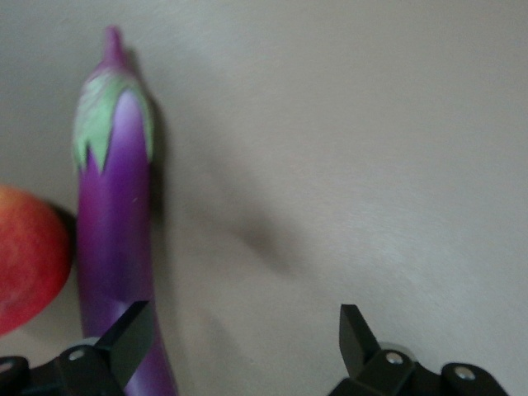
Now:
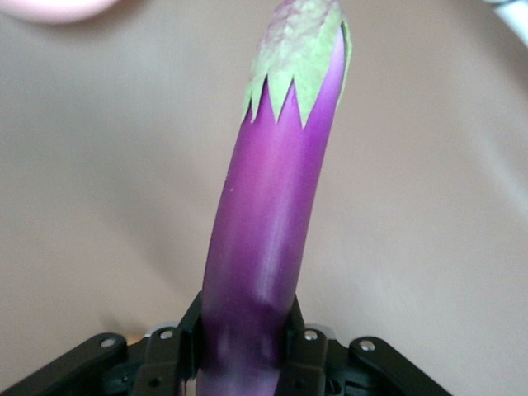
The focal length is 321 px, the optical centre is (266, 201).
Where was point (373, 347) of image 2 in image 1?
on the gripper
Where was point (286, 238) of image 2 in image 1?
moved
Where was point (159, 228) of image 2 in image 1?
out of view
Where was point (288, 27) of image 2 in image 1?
moved
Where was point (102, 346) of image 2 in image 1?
on the gripper
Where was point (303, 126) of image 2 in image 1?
moved
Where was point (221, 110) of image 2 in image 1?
out of view
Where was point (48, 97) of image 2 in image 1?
out of view
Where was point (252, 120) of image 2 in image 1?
moved
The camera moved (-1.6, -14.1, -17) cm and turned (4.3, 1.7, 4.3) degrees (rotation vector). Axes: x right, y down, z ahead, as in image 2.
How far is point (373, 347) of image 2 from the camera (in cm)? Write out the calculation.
In image 1: it moves with the camera, so can't triangulate
Estimated depth ≈ 10.8 cm
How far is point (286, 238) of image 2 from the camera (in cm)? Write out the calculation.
In image 1: it moved, so can't triangulate
Estimated depth ≈ 11.1 cm
